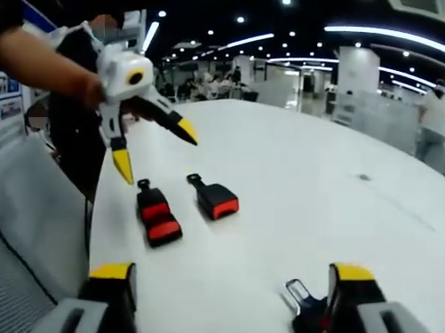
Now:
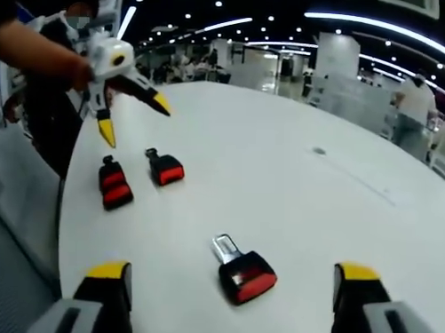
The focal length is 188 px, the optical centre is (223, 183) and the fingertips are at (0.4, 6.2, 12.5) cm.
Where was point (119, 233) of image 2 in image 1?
[169, 274]
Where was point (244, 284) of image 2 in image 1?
[321, 331]
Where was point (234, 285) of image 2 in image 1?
[310, 332]
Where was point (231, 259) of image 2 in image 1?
[306, 307]
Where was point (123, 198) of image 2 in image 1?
[171, 235]
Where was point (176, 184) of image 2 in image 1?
[228, 218]
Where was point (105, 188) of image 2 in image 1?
[147, 221]
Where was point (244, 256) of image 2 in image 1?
[318, 302]
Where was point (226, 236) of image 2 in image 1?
[298, 282]
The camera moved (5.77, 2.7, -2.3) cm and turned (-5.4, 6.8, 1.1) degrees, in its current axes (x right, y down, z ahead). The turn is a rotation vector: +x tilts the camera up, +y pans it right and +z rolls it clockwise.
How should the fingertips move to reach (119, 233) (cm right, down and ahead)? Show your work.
Match in image 1: (169, 274)
Lens distortion: too large to triangulate
Estimated depth ≈ 23.4 cm
Right of the camera ≈ -15.0 cm
Down from the camera ≈ 7.1 cm
From the fingertips = (right, down, depth) − fingertips = (-15.0, 7.1, 23.4) − (0.4, 6.2, 12.5) = (-15.4, 0.9, 10.9) cm
Would closing now pinch that exact spot? no
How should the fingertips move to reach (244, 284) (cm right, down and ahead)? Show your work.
Match in image 1: (321, 331)
Lens distortion: too large to triangulate
Estimated depth ≈ 16.0 cm
Right of the camera ≈ 2.0 cm
Down from the camera ≈ 9.6 cm
From the fingertips = (right, down, depth) − fingertips = (2.0, 9.6, 16.0) − (0.4, 6.2, 12.5) = (1.6, 3.4, 3.5) cm
Would closing now pinch that exact spot? no
